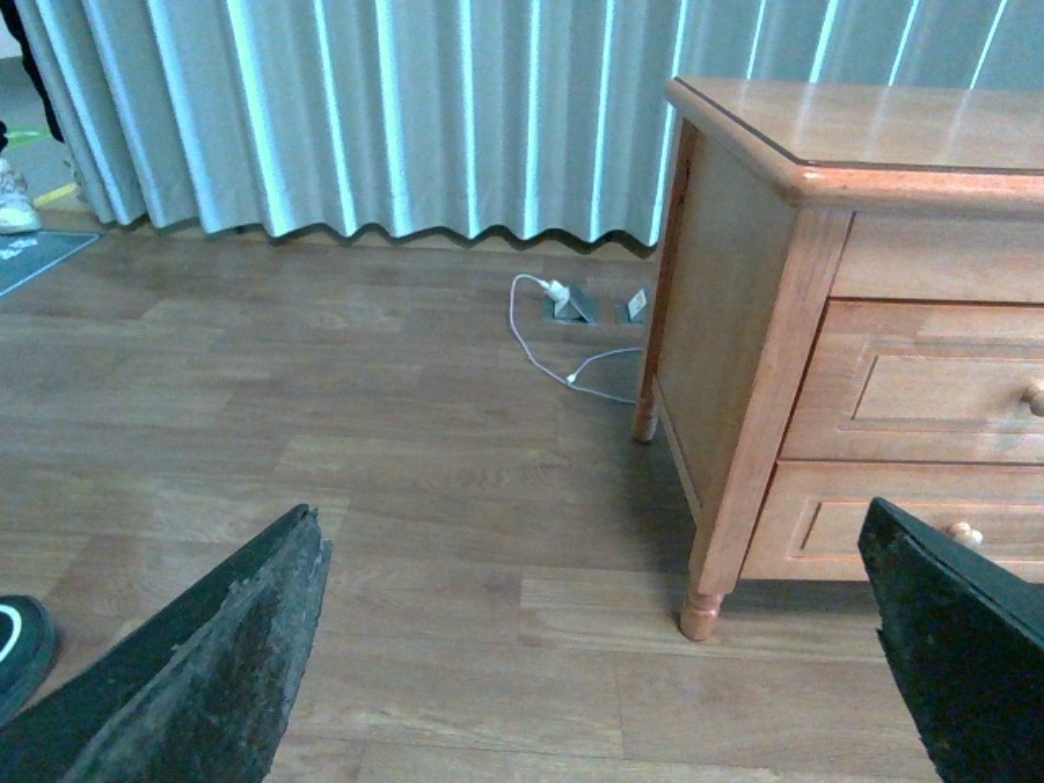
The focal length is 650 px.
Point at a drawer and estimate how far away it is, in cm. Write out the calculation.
Location: (907, 382)
Endpoints: (804, 380), (1032, 384)
Size in the image = √((1032 - 804)² + (384 - 380)²) = 228 px
Actual size ≈ 17.9 cm
Distance = focal length × actual size / size in the image = 650 × 17.9 / 228 = 51.0 cm
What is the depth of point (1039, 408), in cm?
50.0
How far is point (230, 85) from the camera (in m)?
1.493
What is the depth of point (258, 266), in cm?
159.9
